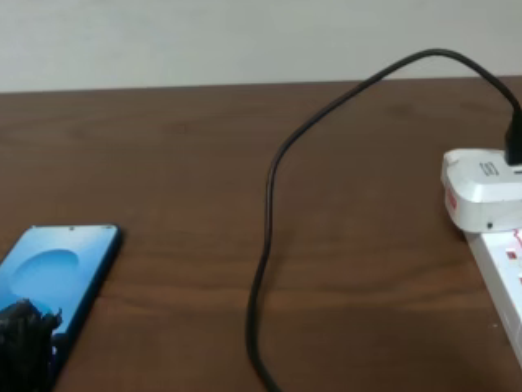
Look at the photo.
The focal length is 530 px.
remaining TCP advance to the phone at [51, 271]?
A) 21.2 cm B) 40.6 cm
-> A)
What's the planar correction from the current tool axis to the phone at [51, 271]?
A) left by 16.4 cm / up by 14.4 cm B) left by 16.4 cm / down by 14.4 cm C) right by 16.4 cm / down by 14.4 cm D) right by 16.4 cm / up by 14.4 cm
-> B)
